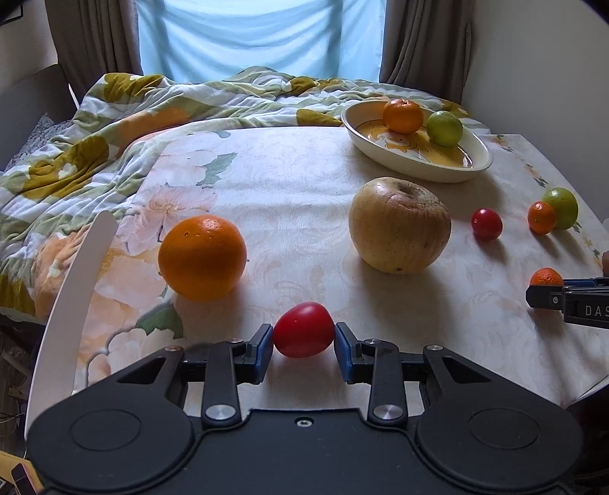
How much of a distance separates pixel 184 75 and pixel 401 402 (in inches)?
65.69

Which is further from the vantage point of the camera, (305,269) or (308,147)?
(308,147)

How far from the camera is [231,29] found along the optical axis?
3.351 ft

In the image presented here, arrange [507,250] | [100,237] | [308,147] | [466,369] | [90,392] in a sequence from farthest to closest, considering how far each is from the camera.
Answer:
[308,147], [507,250], [100,237], [466,369], [90,392]

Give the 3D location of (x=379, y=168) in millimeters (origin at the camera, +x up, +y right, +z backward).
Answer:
(106, 82, -288)

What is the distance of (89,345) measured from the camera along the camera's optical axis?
15.1 cm

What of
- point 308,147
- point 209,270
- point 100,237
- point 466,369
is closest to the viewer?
point 466,369

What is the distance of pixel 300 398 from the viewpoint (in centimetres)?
14.5

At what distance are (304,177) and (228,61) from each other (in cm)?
137.3

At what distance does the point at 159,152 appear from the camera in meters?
0.601

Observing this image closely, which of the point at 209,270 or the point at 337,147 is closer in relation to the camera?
the point at 209,270

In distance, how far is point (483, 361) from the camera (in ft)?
0.507

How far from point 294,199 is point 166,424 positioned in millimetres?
220

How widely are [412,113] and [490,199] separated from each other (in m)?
0.147

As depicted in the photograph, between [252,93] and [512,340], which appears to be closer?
[512,340]

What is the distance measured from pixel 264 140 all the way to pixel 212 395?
32.1 cm

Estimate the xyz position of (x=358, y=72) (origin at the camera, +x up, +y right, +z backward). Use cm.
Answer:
(106.7, 29.7, -127.7)

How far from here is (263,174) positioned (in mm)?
275

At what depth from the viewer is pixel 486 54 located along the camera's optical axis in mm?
818

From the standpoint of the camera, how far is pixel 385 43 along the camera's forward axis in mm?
1057

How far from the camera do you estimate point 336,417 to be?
0.060 meters

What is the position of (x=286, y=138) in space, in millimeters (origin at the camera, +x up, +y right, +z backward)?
(158, -22, -328)

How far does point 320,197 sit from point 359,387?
166 mm
